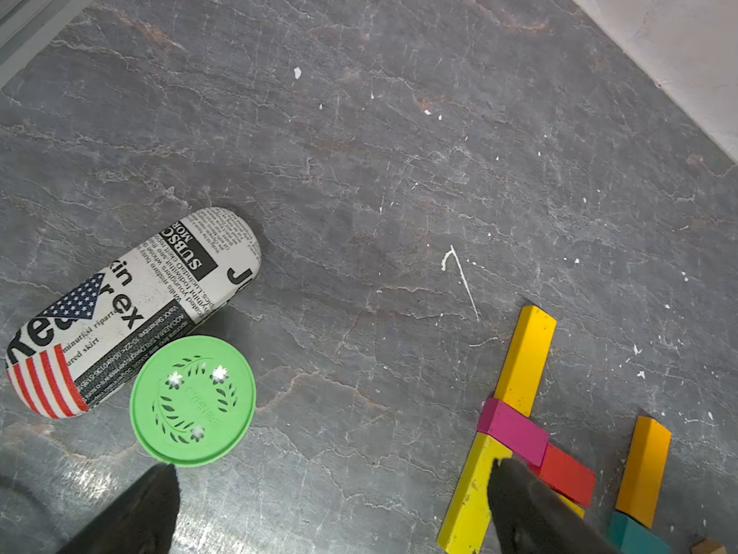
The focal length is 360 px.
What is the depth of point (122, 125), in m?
0.269
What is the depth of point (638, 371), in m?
0.379
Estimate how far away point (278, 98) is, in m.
0.309
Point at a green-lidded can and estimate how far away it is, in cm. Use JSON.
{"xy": [193, 395], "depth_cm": 20.8}
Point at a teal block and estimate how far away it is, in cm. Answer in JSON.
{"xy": [634, 540], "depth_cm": 32.5}
